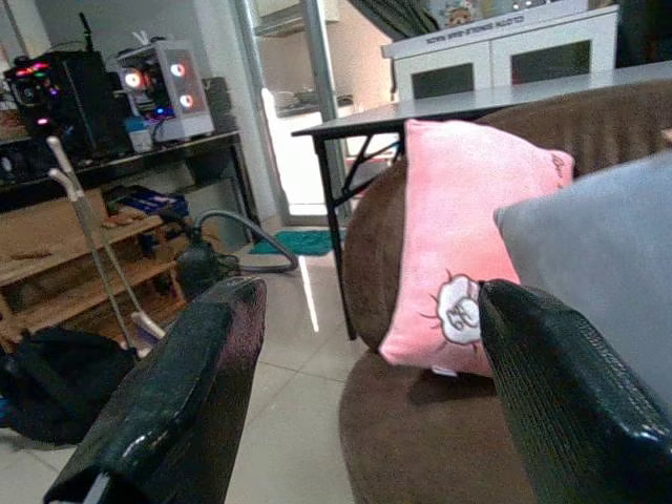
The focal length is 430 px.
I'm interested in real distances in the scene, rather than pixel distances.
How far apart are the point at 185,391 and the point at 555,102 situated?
87.4 centimetres

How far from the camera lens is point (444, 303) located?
0.538m

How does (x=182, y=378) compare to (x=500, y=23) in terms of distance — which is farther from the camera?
(x=500, y=23)

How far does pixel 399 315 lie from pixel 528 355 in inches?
19.27

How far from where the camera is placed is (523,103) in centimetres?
82.7

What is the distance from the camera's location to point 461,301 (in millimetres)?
536

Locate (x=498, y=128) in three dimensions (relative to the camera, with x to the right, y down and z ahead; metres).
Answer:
(0.289, -0.226, 0.787)

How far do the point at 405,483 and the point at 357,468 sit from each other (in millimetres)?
78

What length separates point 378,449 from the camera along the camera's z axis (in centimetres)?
54.7

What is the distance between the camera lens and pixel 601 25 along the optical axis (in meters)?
1.298

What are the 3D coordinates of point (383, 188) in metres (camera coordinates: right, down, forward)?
(0.073, -0.108, 0.737)

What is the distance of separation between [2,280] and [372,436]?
1243 millimetres

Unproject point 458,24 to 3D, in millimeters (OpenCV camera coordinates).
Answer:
(466, -902, 1693)

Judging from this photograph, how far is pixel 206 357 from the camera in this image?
6.6cm

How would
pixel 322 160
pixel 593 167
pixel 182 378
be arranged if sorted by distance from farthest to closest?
1. pixel 322 160
2. pixel 593 167
3. pixel 182 378

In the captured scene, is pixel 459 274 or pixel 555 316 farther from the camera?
pixel 459 274

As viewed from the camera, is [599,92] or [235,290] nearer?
[235,290]

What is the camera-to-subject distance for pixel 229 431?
2.94 inches

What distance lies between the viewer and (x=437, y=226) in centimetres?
58.7

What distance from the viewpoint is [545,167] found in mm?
627

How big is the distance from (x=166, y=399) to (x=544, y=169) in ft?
2.178

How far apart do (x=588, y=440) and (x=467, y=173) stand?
0.583 meters

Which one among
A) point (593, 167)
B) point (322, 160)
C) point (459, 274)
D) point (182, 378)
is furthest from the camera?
point (322, 160)
